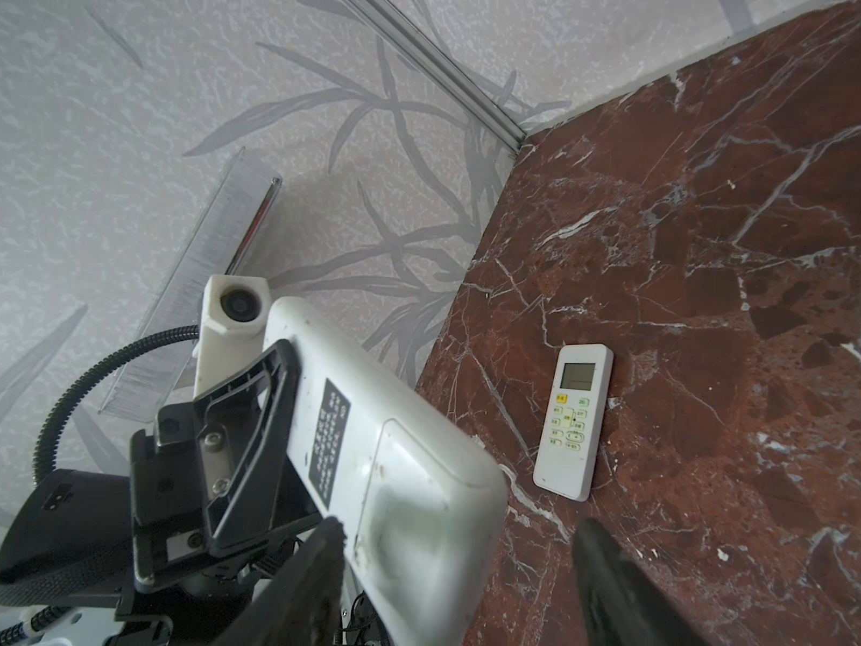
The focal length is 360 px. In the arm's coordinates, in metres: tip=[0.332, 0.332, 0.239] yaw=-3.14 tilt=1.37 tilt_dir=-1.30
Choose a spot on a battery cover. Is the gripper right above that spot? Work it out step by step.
Battery cover: at (425, 504)
Spot straight below the gripper: (449, 534)
Error right in the image ~ 0.009 m, ignoring height (the point only appears left of the landing spot because of the viewpoint)
Error up in the image ~ 0.001 m
Image right, in the arm's axes = (cos(yaw), sin(yaw)) = (cos(-3.14), sin(-3.14)) = (-1.000, -0.002)
Image up, in the arm's axes = (-sin(yaw), cos(yaw)) = (0.002, -1.000)
Move = error right * image right + error up * image up = 0.009 * (-1.000, -0.002) + 0.001 * (0.002, -1.000) = (-0.009, -0.001) m
New position = tip + move = (0.332, 0.332) + (-0.009, -0.001) = (0.323, 0.331) m
Distance to move = sqrt((-0.009)**2 + (-0.001)**2) = 0.009 m
Lined up (within 0.02 m)? 0.009 < 0.02, so yes
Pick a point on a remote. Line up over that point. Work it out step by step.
Remote: at (376, 447)
Spot straight below the gripper: (449, 534)
Error right in the image ~ -0.004 m
Error up in the image ~ 0.017 m
Image right, in the arm's axes = (cos(yaw), sin(yaw)) = (cos(-3.14), sin(-3.14)) = (-1.000, -0.002)
Image up, in the arm's axes = (-sin(yaw), cos(yaw)) = (0.002, -1.000)
Move = error right * image right + error up * image up = -0.004 * (-1.000, -0.002) + 0.017 * (0.002, -1.000) = (0.004, -0.017) m
New position = tip + move = (0.332, 0.332) + (0.004, -0.017) = (0.336, 0.315) m
Distance to move = sqrt(0.004**2 + (-0.017)**2) = 0.017 m
Lined up to begin with (within 0.02 m)? 0.017 < 0.02, so yes
